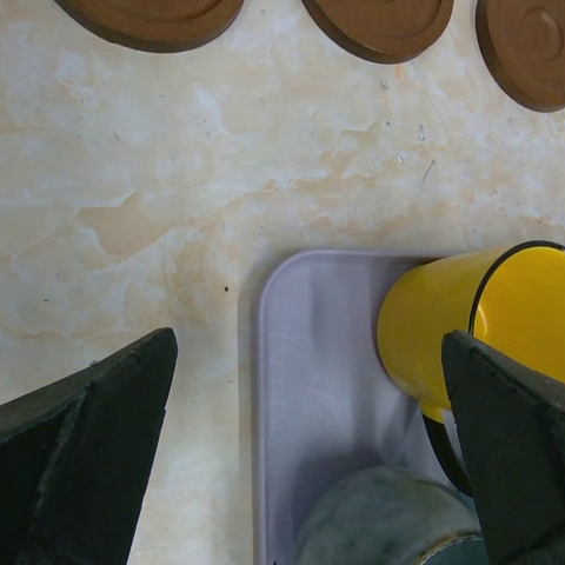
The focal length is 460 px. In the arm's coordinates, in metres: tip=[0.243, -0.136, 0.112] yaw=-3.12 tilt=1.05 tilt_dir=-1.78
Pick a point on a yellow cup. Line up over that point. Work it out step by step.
Yellow cup: at (529, 299)
Going straight down, the gripper lands at: (241, 343)
Offset right in the image ≈ 0.149 m
Offset up in the image ≈ 0.025 m
Image right, in the arm's axes = (cos(yaw), sin(yaw)) = (cos(-3.12), sin(-3.12)) = (-1.000, -0.022)
Image up, in the arm's axes = (-sin(yaw), cos(yaw)) = (0.022, -1.000)
Move = offset right × image right + offset up × image up = 0.149 × (-1.000, -0.022) + 0.025 × (0.022, -1.000) = (-0.148, -0.028) m
Goal = tip + move = (0.243, -0.136) + (-0.148, -0.028) = (0.095, -0.164) m
Length of the move = √((-0.148)² + (-0.028)²) = 0.151 m
Already lined up (within 0.02 m)? 0.151 ≥ 0.02, so no
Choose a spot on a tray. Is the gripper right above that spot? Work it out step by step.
Tray: at (332, 417)
Going straight down, the gripper lands at: (241, 343)
Offset right in the image ≈ 0.052 m
Offset up in the image ≈ -0.040 m
Image right, in the arm's axes = (cos(yaw), sin(yaw)) = (cos(-3.12), sin(-3.12)) = (-1.000, -0.022)
Image up, in the arm's axes = (-sin(yaw), cos(yaw)) = (0.022, -1.000)
Move = offset right × image right + offset up × image up = 0.052 × (-1.000, -0.022) + (-0.040) × (0.022, -1.000) = (-0.053, 0.039) m
Goal = tip + move = (0.243, -0.136) + (-0.053, 0.039) = (0.190, -0.097) m
Length of the move = √((-0.053)² + 0.039²) = 0.066 m
Lined up (within 0.02 m)? 0.066 ≥ 0.02, so no
